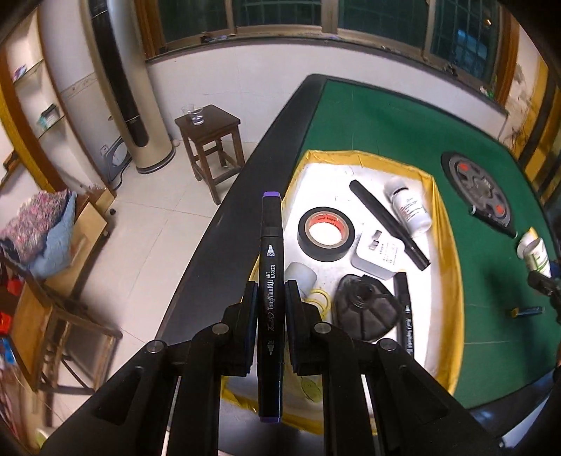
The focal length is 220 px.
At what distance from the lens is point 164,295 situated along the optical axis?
0.951 m

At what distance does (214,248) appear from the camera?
0.224 metres

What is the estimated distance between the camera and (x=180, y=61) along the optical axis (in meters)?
1.094

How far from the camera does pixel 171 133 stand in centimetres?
167.2

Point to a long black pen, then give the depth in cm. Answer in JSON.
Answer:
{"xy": [387, 224], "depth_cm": 22.4}

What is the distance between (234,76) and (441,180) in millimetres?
1418

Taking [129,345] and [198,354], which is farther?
[129,345]

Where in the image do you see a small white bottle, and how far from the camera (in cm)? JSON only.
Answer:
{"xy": [408, 209], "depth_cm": 21.2}

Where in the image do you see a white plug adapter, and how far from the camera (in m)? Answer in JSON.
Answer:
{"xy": [378, 256], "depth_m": 0.185}

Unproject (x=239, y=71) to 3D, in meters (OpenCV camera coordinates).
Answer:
(-0.205, -1.057, 1.144)

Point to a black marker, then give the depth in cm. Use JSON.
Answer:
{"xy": [269, 277], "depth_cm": 11.5}

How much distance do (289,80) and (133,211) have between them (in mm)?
1364

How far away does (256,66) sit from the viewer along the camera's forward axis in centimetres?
109.4

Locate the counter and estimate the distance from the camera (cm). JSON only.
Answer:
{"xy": [224, 224], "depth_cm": 24.1}

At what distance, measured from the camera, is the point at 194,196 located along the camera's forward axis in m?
1.320

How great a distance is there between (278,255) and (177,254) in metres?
1.089

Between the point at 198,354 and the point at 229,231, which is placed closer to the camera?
the point at 198,354

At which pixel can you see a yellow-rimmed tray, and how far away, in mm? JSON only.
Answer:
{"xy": [452, 266], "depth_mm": 156}

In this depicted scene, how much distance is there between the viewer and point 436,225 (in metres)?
0.201

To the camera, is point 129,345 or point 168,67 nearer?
point 129,345

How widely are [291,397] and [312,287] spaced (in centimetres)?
9.6

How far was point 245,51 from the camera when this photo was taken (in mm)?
1010

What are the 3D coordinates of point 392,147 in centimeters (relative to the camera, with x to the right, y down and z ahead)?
(22.6, -15.5, 33.4)
